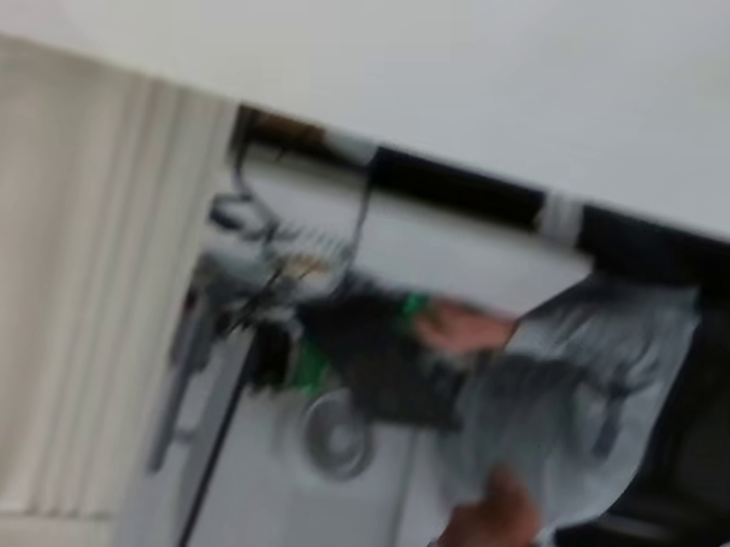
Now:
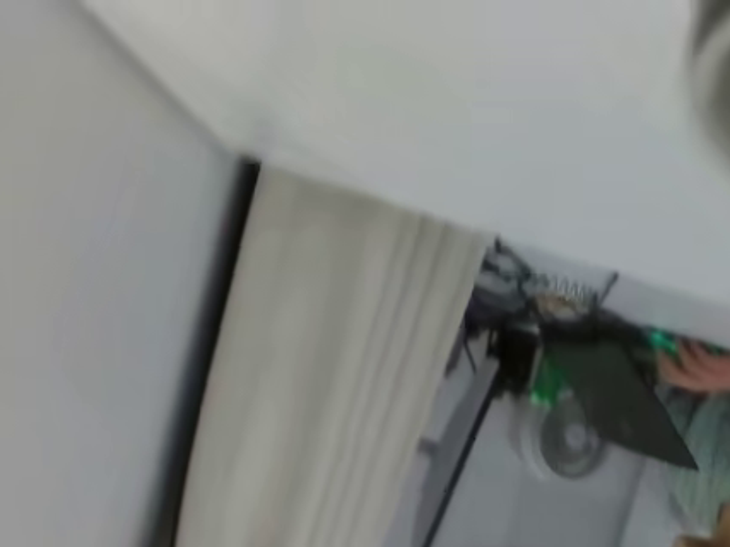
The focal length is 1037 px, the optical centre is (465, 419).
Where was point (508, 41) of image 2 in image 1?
out of view
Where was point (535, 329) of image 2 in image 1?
[289, 314]
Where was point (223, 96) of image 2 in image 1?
out of view
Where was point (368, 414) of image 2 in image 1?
[107, 296]
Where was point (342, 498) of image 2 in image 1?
[84, 390]
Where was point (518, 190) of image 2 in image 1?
out of view
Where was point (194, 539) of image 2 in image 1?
out of view
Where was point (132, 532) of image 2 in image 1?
out of view
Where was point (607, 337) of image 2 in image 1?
[366, 307]
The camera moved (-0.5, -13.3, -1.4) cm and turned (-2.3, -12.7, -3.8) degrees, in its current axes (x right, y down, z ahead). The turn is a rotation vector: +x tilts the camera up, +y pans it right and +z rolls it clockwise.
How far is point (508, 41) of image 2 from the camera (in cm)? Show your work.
In image 1: out of view, so can't triangulate
Estimated depth ~ 35.9 cm
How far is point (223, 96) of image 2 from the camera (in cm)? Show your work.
In image 1: out of view, so can't triangulate
Estimated depth ~ 58.4 cm
